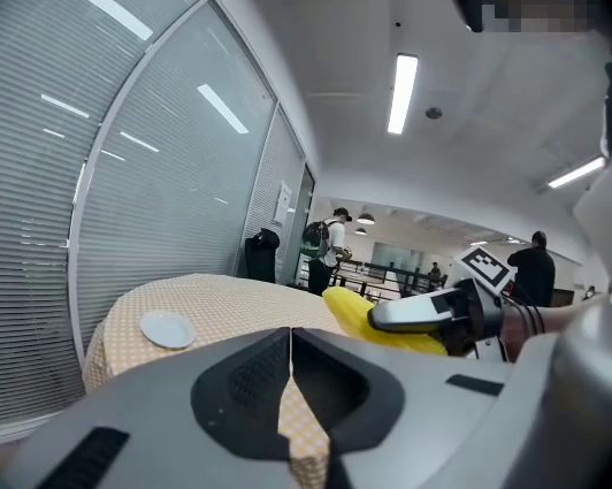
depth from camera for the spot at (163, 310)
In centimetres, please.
39.7 cm
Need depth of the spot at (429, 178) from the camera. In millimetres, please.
2916 mm
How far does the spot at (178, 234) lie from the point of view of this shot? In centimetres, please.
77.9 cm
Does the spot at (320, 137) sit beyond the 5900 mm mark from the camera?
no
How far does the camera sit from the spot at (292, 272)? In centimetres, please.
306.0 cm
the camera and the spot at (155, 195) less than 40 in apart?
yes
